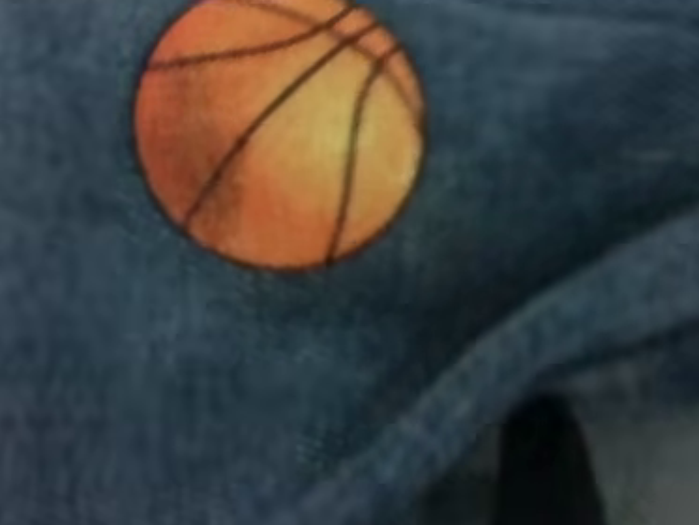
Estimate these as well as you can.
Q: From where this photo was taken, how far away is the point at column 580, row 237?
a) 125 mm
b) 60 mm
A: a) 125 mm
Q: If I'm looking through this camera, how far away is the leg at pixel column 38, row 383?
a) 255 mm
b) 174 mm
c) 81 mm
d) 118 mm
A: d) 118 mm
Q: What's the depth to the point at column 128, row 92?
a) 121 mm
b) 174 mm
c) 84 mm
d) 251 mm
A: a) 121 mm
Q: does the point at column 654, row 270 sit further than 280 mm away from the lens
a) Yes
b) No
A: b) No
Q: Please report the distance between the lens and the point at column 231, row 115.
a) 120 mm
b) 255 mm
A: a) 120 mm
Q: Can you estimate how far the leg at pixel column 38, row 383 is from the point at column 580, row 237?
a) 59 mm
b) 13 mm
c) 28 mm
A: a) 59 mm
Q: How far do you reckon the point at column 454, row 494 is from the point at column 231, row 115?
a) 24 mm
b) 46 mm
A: b) 46 mm
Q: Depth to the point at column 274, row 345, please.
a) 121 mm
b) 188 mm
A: a) 121 mm
